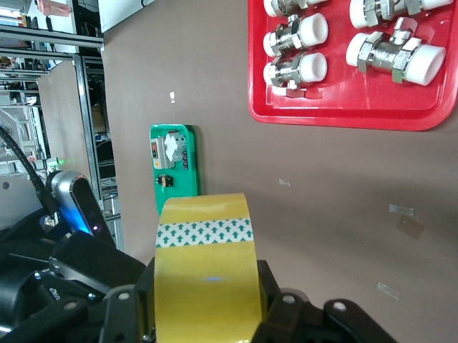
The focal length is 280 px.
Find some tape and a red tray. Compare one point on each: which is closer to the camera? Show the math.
Tape: at (207, 296), depth ≈ 12.3 cm
Red tray: at (388, 105), depth ≈ 36.9 cm
Comparison: 12.3 < 36.9
Answer: tape
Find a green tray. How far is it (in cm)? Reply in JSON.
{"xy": [184, 178], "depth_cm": 84.0}
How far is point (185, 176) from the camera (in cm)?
83.5
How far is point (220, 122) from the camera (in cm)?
67.8
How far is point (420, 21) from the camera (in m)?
0.325
